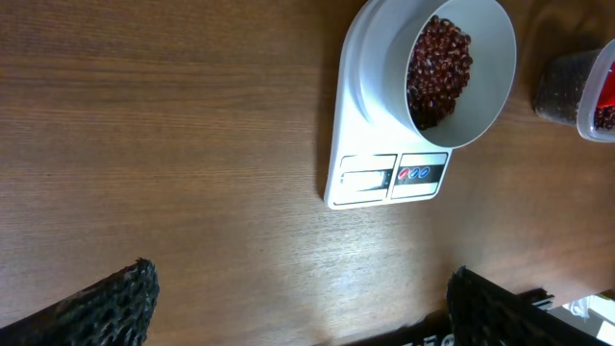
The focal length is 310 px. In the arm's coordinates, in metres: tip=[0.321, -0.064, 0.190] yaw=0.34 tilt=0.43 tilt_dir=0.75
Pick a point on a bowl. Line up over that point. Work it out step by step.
Bowl: at (479, 15)
Going straight down, the gripper lands at: (216, 150)
Offset right in the image: about 0.210 m
Offset up in the image: about 0.114 m
Image right, in the arm's axes = (cos(yaw), sin(yaw)) = (cos(0.34), sin(0.34)) = (0.943, 0.333)
Image up, in the arm's axes = (-sin(yaw), cos(yaw)) = (-0.333, 0.943)
Move = offset right * image right + offset up * image up = 0.210 * (0.943, 0.333) + 0.114 * (-0.333, 0.943) = (0.160, 0.177) m
Target = tip + move = (0.321, -0.064) + (0.160, 0.177) = (0.481, 0.113) m
Length of the move = sqrt(0.160^2 + 0.177^2) = 0.239 m
Lined up already (within 0.02 m)? 0.239 >= 0.02, so no
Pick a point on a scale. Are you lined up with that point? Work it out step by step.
Scale: at (387, 166)
Going straight down, the gripper lands at: (216, 150)
Offset right in the image: about 0.172 m
Offset up in the image: about -0.027 m
Image right, in the arm's axes = (cos(yaw), sin(yaw)) = (cos(0.34), sin(0.34)) = (0.943, 0.333)
Image up, in the arm's axes = (-sin(yaw), cos(yaw)) = (-0.333, 0.943)
Move = offset right * image right + offset up * image up = 0.172 * (0.943, 0.333) + (-0.027) * (-0.333, 0.943) = (0.171, 0.032) m
Target = tip + move = (0.321, -0.064) + (0.171, 0.032) = (0.492, -0.032) m
Length of the move = sqrt(0.171^2 + 0.032^2) = 0.174 m
Lined up (within 0.02 m)? 0.174 >= 0.02, so no
